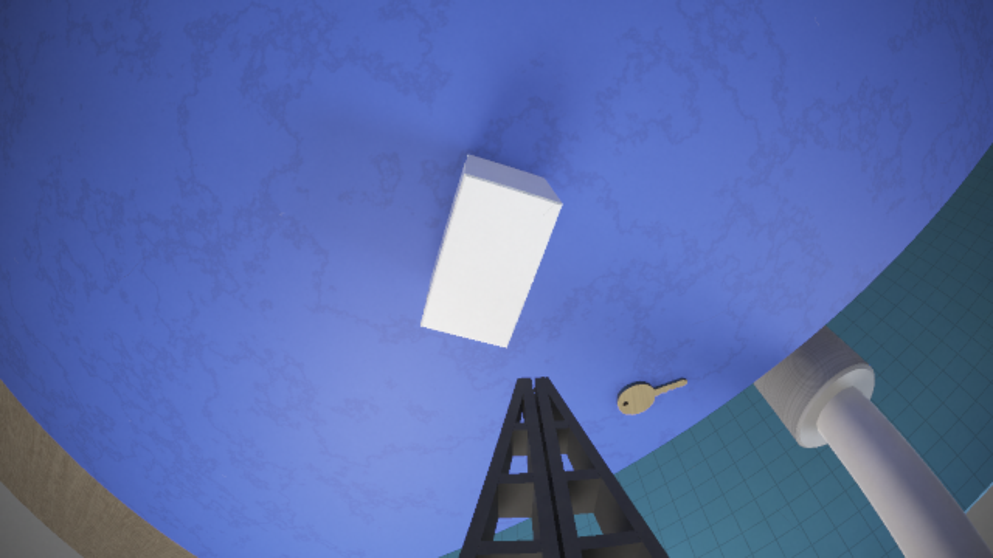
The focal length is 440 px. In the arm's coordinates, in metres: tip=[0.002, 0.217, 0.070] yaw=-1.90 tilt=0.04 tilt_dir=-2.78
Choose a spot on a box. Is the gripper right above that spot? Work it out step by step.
Box: pixel (489, 251)
Going straight down, the gripper lands at: (513, 276)
Error right in the image ≈ -0.010 m
Error up in the image ≈ 0.011 m
Image right, in the arm's axes = (cos(yaw), sin(yaw)) = (cos(-1.90), sin(-1.90)) = (-0.323, -0.946)
Image up, in the arm's axes = (-sin(yaw), cos(yaw)) = (0.946, -0.323)
Move = error right × image right + error up × image up = -0.010 × (-0.323, -0.946) + 0.011 × (0.946, -0.323) = (0.014, 0.006) m
New position = tip + move = (0.002, 0.217) + (0.014, 0.006) = (0.016, 0.223) m
Length of the move = √(0.014² + 0.006²) = 0.015 m
Lined up (within 0.02 m)? 0.015 < 0.02, so yes
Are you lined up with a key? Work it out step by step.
Key: pixel (643, 396)
Going straight down, the gripper lands at: (513, 276)
Error right in the image ≈ 0.089 m
Error up in the image ≈ -0.110 m
Image right, in the arm's axes = (cos(yaw), sin(yaw)) = (cos(-1.90), sin(-1.90)) = (-0.323, -0.946)
Image up, in the arm's axes = (-sin(yaw), cos(yaw)) = (0.946, -0.323)
Move = error right × image right + error up × image up = 0.089 × (-0.323, -0.946) + (-0.110) × (0.946, -0.323) = (-0.133, -0.049) m
New position = tip + move = (0.002, 0.217) + (-0.133, -0.049) = (-0.131, 0.168) m
Length of the move = √((-0.133)² + (-0.049)²) = 0.142 m
Lined up (within 0.02 m)? 0.142 ≥ 0.02, so no
